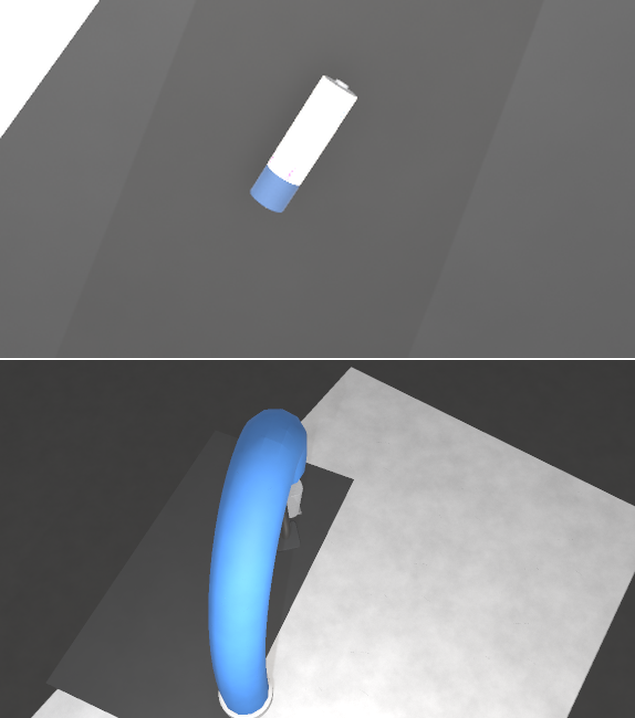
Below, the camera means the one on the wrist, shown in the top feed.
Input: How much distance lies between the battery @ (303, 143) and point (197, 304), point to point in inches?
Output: 3.3 inches
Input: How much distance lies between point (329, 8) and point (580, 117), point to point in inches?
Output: 4.2 inches
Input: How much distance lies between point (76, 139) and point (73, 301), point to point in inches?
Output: 2.6 inches
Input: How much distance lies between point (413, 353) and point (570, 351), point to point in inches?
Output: 2.9 inches
